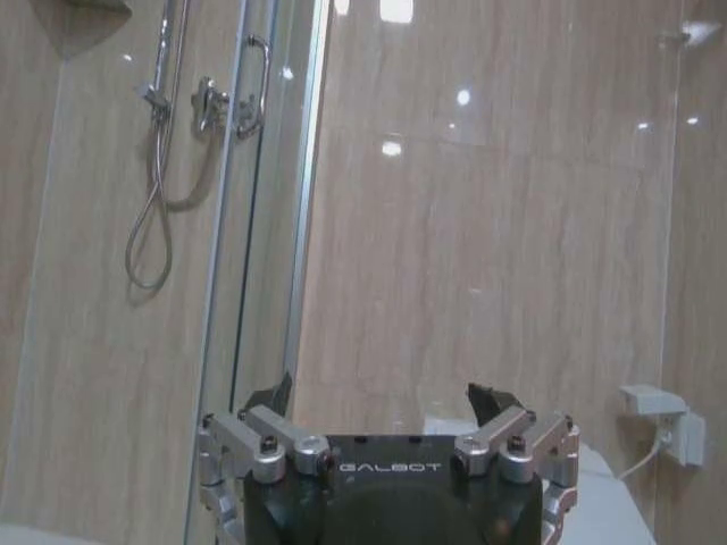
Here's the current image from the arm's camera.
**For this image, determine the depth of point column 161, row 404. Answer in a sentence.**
Point column 161, row 404 appears at a camera distance of 39 inches.

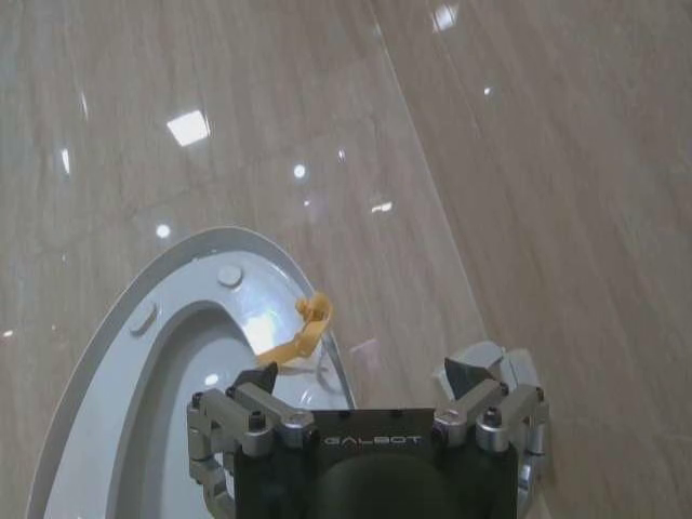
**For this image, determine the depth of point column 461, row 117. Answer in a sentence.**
Point column 461, row 117 appears at a camera distance of 24 inches.

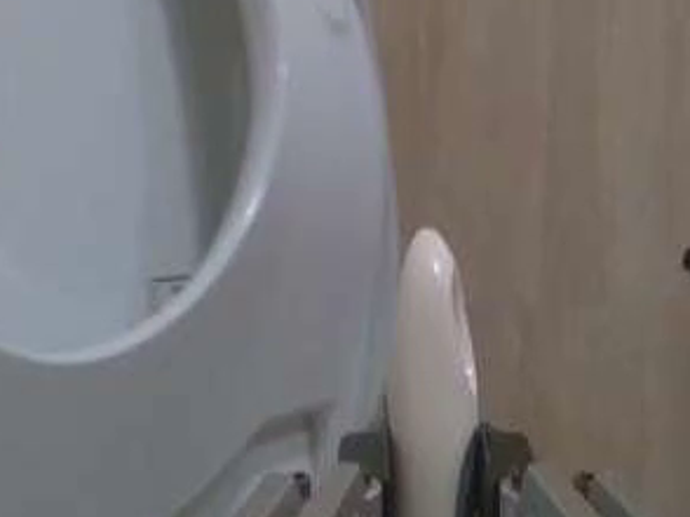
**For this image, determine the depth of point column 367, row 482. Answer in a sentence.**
Point column 367, row 482 appears at a camera distance of 7 inches.

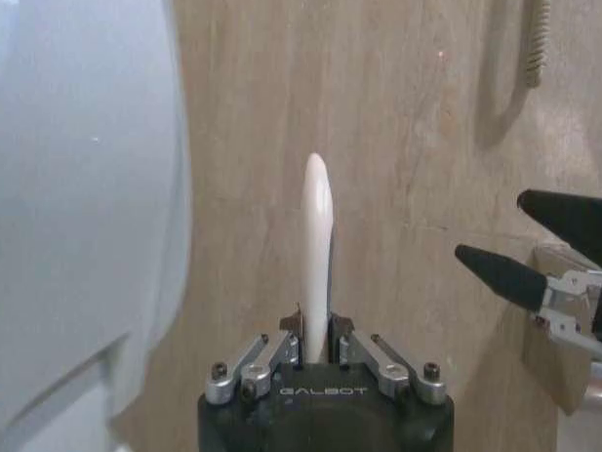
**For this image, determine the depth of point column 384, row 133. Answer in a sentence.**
Point column 384, row 133 appears at a camera distance of 17 inches.

